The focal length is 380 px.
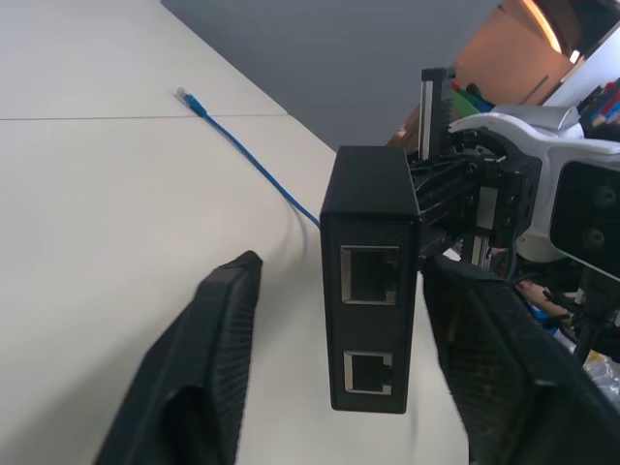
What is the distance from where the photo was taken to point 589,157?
0.504 ft

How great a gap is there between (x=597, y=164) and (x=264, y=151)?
0.353 meters

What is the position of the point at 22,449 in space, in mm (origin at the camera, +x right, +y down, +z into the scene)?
(-100, 75, 131)

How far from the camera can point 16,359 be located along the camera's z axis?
0.149 m

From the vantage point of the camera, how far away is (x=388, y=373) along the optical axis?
10.4 centimetres

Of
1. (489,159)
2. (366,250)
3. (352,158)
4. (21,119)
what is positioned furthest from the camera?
(21,119)

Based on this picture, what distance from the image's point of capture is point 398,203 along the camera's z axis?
9.3 cm

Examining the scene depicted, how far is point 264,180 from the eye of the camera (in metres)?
0.396

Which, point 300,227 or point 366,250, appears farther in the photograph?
point 300,227

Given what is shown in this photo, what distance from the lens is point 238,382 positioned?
0.242 feet

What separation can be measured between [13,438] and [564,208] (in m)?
0.223

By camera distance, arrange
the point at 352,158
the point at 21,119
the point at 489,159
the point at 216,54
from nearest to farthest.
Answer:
the point at 352,158
the point at 489,159
the point at 21,119
the point at 216,54

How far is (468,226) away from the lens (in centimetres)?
17.0

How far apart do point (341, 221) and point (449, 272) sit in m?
0.027

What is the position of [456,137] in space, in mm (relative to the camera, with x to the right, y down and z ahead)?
(68, -45, 179)

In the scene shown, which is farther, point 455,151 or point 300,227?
point 300,227

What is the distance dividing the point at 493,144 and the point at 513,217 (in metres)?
0.038

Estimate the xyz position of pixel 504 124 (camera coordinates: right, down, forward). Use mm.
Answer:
(89, -51, 177)

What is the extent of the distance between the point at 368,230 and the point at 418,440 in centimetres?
21.7

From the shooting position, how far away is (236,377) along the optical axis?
2.84 inches

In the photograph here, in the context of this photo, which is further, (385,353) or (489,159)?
(489,159)

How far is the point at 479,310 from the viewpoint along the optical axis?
0.227 ft
